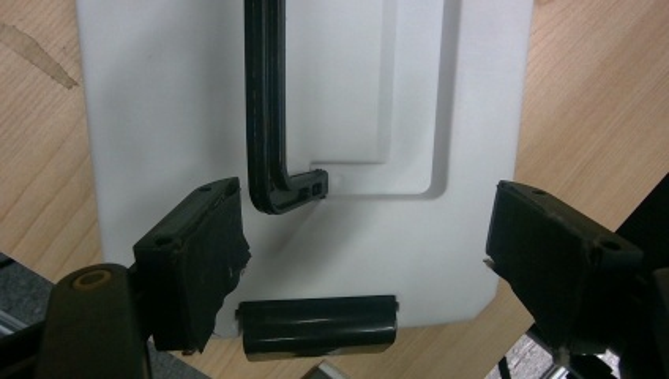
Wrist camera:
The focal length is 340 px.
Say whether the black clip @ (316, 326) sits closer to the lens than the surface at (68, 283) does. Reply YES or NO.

NO

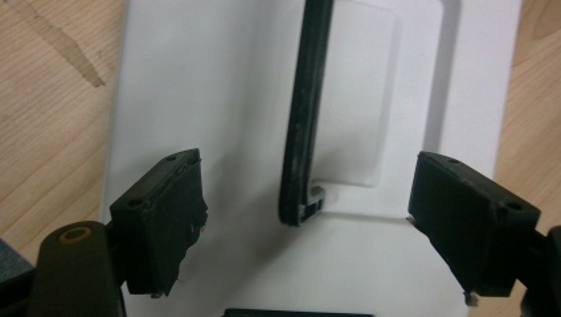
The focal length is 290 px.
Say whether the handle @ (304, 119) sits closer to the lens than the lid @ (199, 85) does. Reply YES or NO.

YES

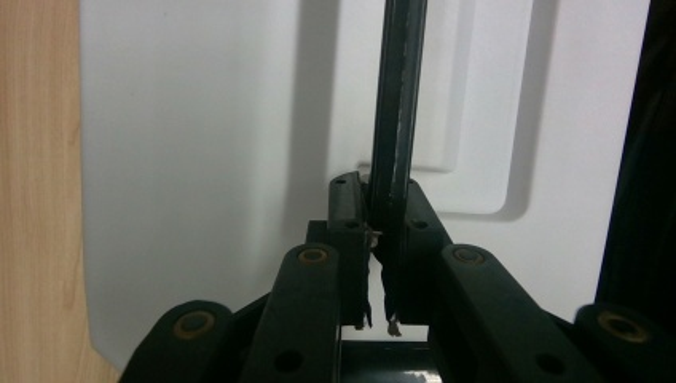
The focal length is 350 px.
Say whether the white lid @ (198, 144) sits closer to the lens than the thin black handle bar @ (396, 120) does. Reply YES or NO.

NO

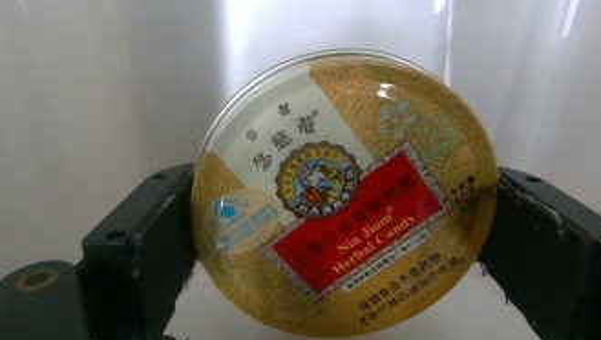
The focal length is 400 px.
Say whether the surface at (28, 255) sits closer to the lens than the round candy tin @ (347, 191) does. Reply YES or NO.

NO

